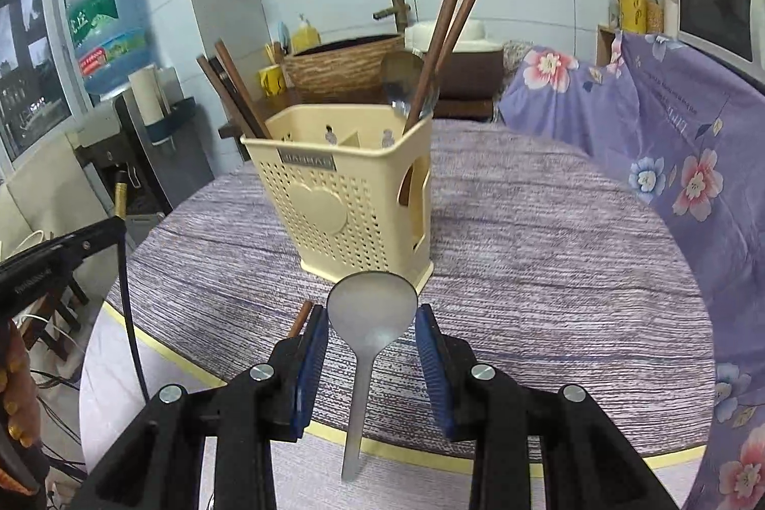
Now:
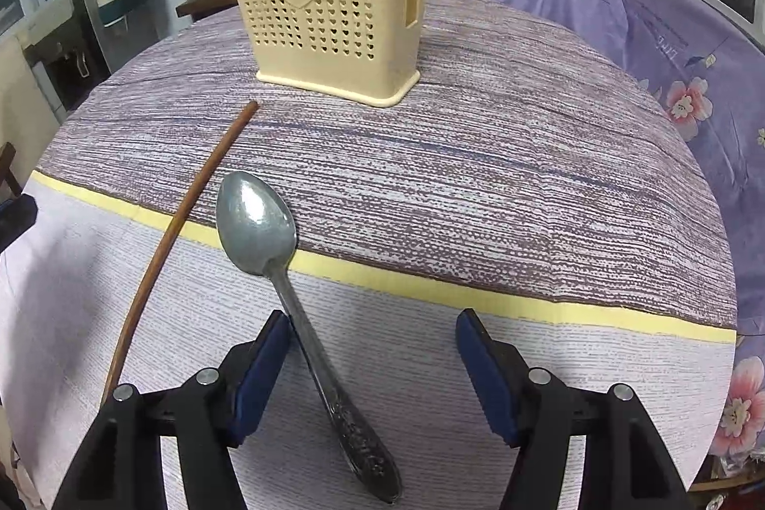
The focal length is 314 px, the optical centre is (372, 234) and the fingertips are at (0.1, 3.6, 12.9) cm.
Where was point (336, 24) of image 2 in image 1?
[359, 250]
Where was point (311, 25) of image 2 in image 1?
[340, 247]
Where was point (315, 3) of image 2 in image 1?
[340, 234]
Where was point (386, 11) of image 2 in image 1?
[395, 245]
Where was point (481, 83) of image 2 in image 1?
[485, 266]
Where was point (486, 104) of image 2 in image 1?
[486, 293]
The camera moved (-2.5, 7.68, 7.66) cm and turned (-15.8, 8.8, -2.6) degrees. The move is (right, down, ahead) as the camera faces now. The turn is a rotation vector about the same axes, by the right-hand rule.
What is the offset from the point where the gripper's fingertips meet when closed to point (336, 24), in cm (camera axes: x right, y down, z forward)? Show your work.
In image 1: (359, 250)
Lens distortion: too large to triangulate
Depth ≈ 16.4 cm
Right of the camera ≈ -2.3 cm
Down from the camera ≈ -13.2 cm
From the fingertips = (right, down, depth) - fingertips = (-2.3, -13.2, 16.4) - (0.1, 3.6, 12.9) = (-2.4, -16.8, 3.5) cm
Between the fingers? no
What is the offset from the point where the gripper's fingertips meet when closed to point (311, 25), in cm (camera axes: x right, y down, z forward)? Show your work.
In image 1: (340, 247)
Lens distortion: too large to triangulate
Depth ≈ 17.1 cm
Right of the camera ≈ -4.0 cm
Down from the camera ≈ -13.8 cm
From the fingertips = (right, down, depth) - fingertips = (-4.0, -13.8, 17.1) - (0.1, 3.6, 12.9) = (-4.1, -17.4, 4.2) cm
Between the fingers? no
